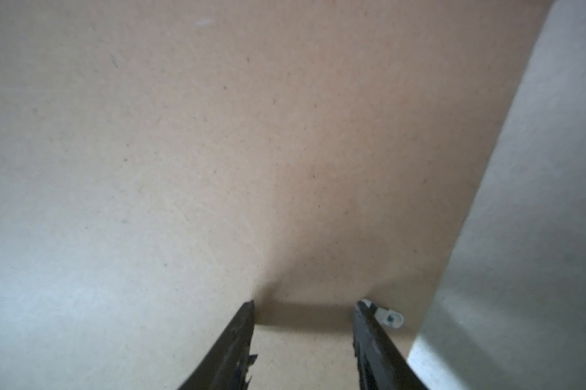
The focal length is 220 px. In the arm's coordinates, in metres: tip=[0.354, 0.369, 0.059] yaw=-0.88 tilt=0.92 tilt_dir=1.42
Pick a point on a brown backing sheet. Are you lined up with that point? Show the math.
Brown backing sheet: at (231, 135)
Where the gripper would land, going straight down: (301, 317)
Error right in the image ≈ -0.007 m
Error up in the image ≈ 0.070 m
Image right, in the arm's axes = (cos(yaw), sin(yaw)) = (cos(-0.88), sin(-0.88)) = (0.637, -0.771)
Image up, in the arm's axes = (-sin(yaw), cos(yaw)) = (0.771, 0.637)
Move = error right × image right + error up × image up = -0.007 × (0.637, -0.771) + 0.070 × (0.771, 0.637) = (0.050, 0.050) m
Target = tip + move = (0.354, 0.369) + (0.050, 0.050) = (0.404, 0.419) m
Length of the move = √(0.050² + 0.050²) = 0.071 m
Lined up (within 0.02 m)? 0.071 ≥ 0.02, so no
